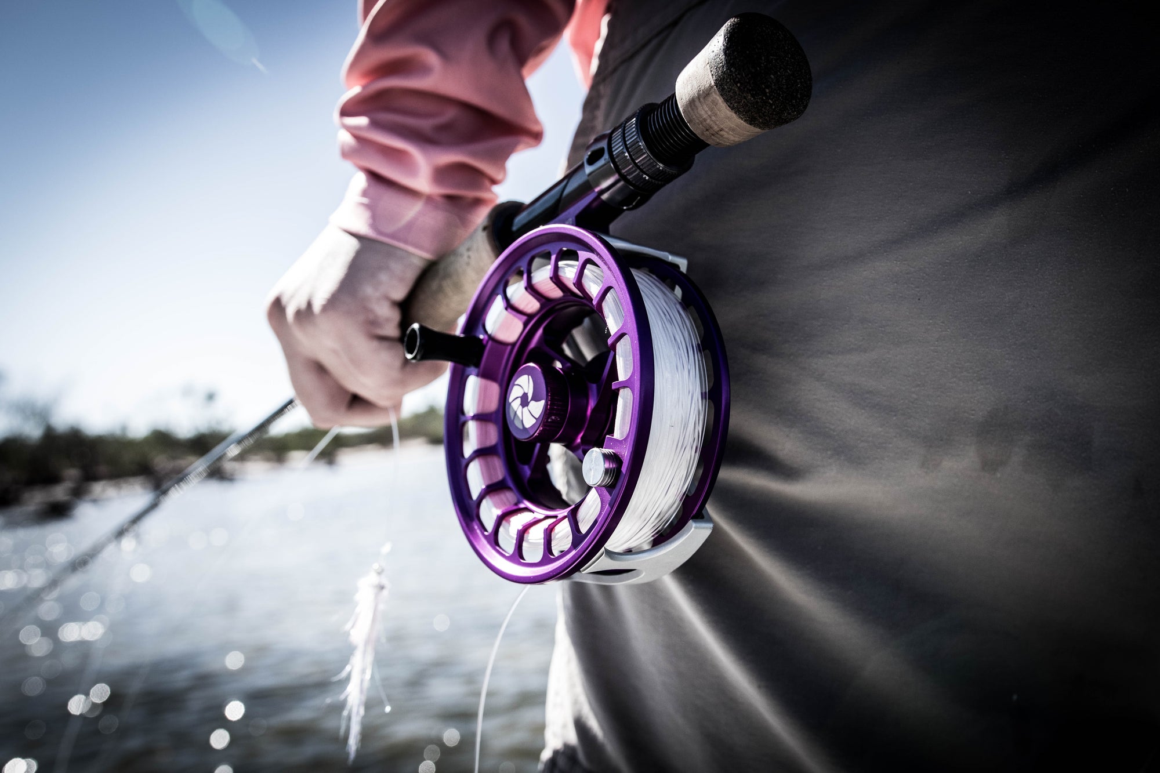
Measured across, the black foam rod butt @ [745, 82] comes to 3.5 cm.
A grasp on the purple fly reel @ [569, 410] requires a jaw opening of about 9.1 cm.
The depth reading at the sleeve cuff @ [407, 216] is 32.8 cm.
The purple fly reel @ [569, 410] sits 25.9 cm from the camera.
